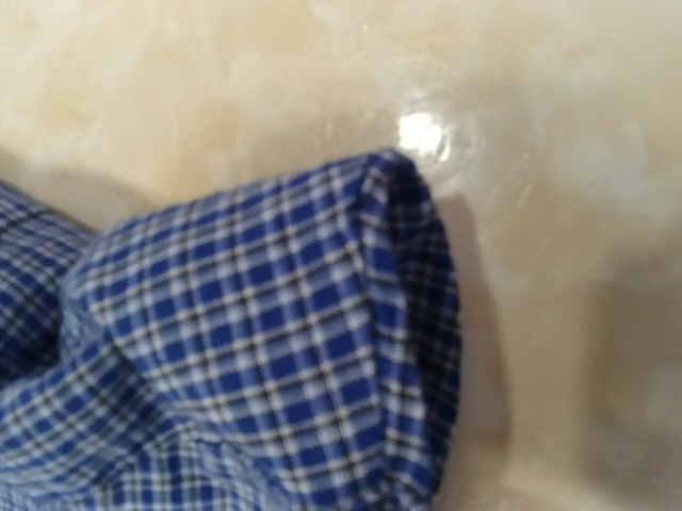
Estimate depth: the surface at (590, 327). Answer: 4.4 inches
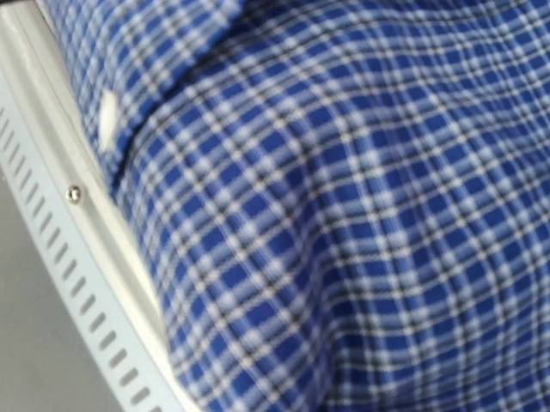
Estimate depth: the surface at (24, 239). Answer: 9.5 inches
